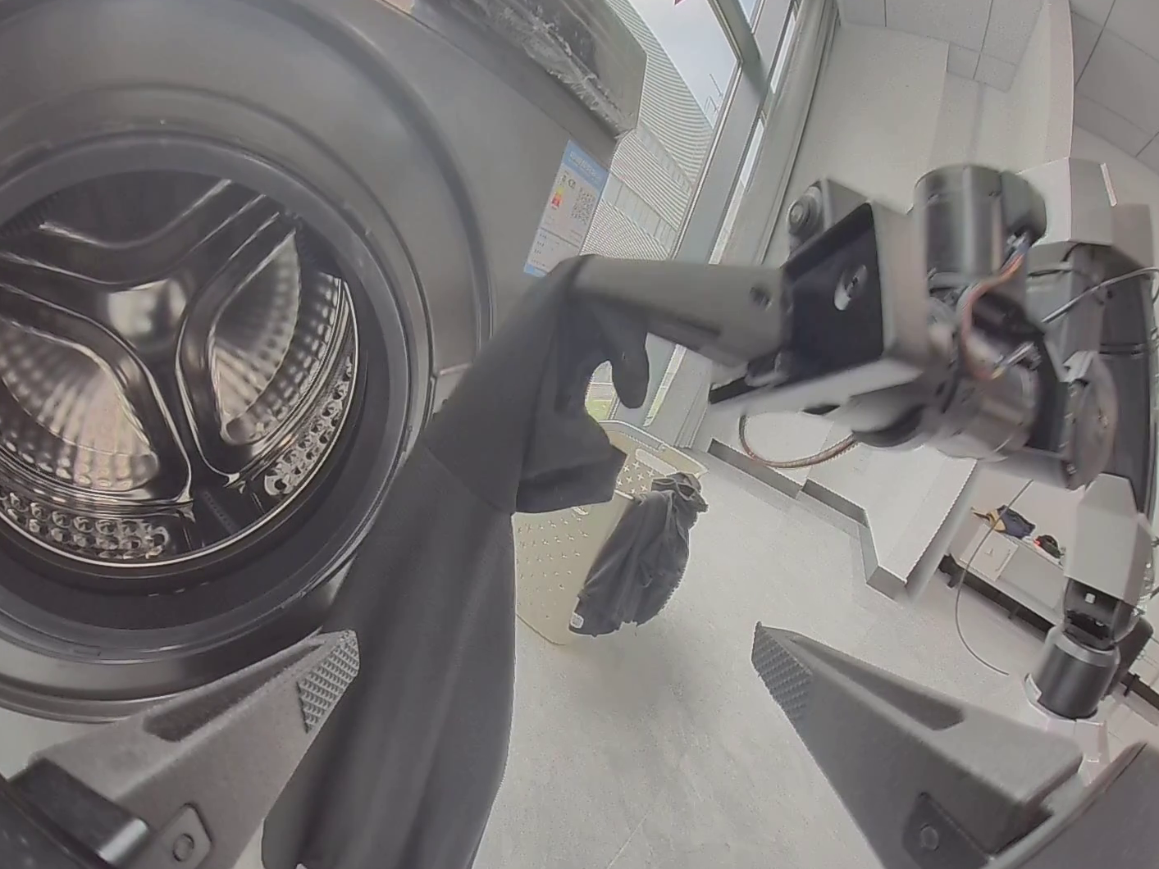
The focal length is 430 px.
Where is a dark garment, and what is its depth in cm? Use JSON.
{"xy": [636, 572], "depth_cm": 65.8}
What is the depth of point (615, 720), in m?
0.625
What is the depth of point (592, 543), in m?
0.665
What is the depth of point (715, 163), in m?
1.738
